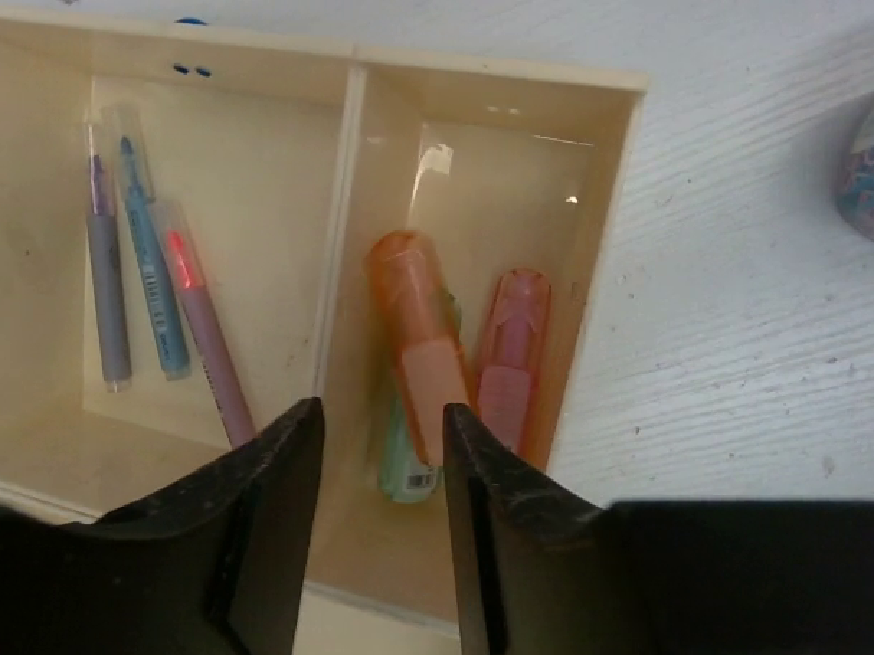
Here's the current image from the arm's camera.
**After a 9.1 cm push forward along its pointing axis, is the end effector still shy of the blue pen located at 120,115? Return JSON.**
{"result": true}

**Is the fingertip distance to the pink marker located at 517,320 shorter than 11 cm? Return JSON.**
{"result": true}

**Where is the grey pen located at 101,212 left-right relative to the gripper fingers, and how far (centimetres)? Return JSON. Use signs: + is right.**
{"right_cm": -12.8}

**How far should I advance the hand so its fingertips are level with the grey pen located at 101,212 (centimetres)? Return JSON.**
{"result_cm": 12.1}

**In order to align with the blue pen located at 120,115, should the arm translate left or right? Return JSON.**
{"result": "left"}

